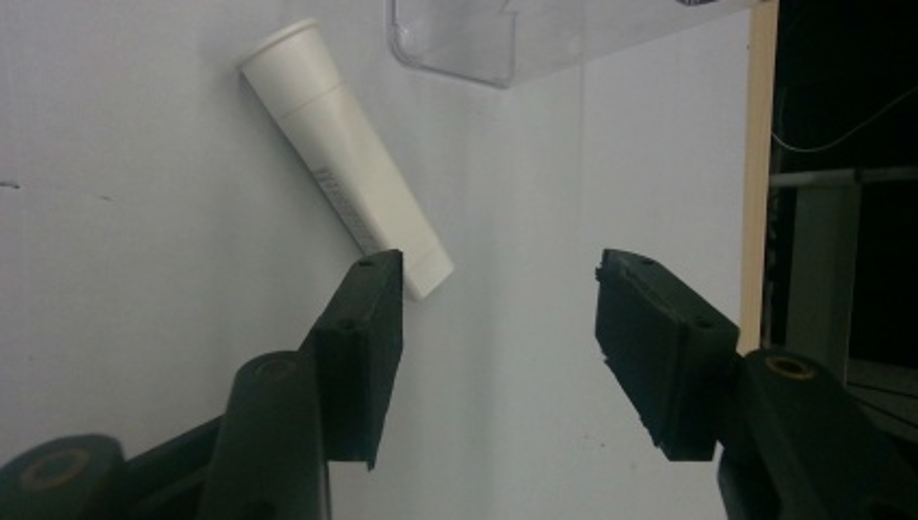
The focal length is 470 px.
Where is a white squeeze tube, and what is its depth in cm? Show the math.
Location: (289, 68)
Edges: (272, 35), (420, 297)
Apparent size = √((420 - 272)² + (297 - 35)²) = 301 px
True size ≈ 8.5 cm
Distance = focal length × true size / apparent size = 470 × 8.5 / 301 = 13.3 cm
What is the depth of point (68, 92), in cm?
11.7
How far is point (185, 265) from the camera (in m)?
0.13
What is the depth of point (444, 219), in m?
0.18
